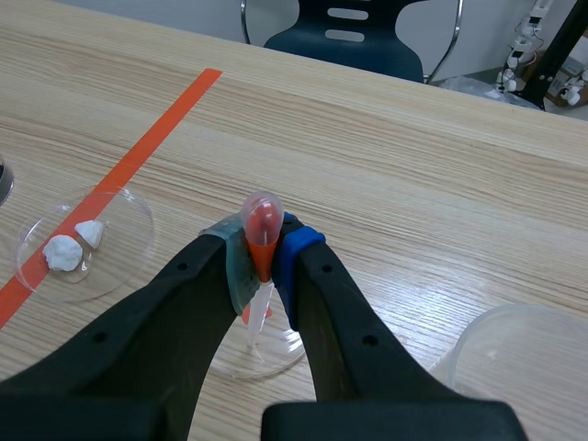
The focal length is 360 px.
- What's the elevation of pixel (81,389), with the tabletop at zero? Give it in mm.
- It's 164 mm up.
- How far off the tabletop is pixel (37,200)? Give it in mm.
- Its height is 0 mm.
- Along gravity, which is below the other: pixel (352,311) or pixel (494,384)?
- Pixel (494,384) is lower.
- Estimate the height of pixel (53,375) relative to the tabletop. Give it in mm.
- It's 163 mm up.
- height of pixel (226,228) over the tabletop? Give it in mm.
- It's 136 mm up.
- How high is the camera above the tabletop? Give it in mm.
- The camera is at 224 mm.
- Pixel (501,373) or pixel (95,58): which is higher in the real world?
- Pixel (501,373) is higher.
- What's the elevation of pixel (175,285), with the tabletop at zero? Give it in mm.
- It's 150 mm up.
